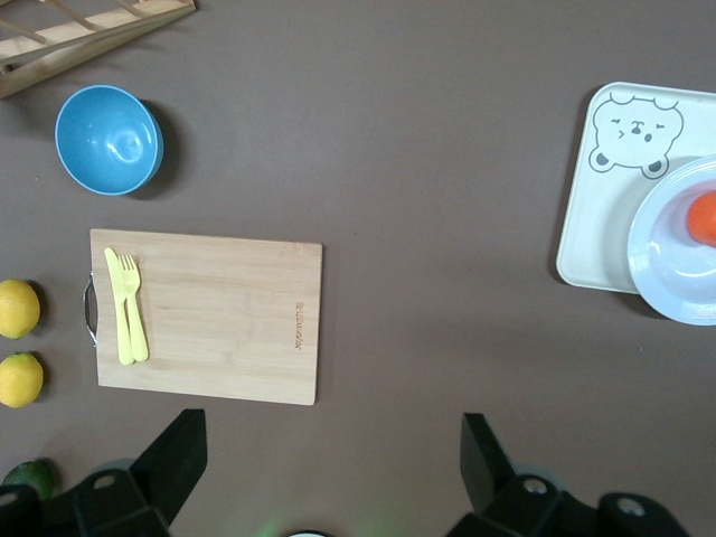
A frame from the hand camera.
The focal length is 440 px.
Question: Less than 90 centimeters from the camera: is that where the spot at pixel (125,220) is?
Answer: Yep.

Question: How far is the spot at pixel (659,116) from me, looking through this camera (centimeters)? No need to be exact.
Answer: 56

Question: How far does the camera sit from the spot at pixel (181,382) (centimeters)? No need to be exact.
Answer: 64

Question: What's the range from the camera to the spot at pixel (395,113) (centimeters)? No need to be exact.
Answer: 57

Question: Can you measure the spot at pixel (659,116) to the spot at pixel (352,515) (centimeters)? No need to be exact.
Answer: 72

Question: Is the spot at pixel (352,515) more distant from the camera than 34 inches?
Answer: Nope.

